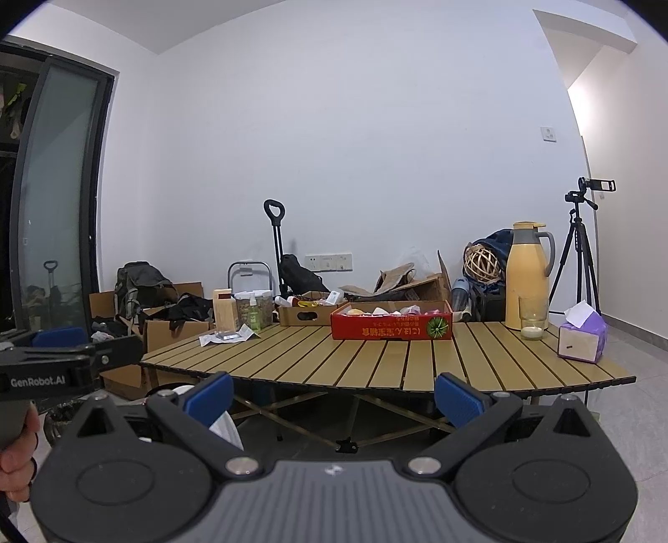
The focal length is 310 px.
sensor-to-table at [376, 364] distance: 25 in
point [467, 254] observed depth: 53 in
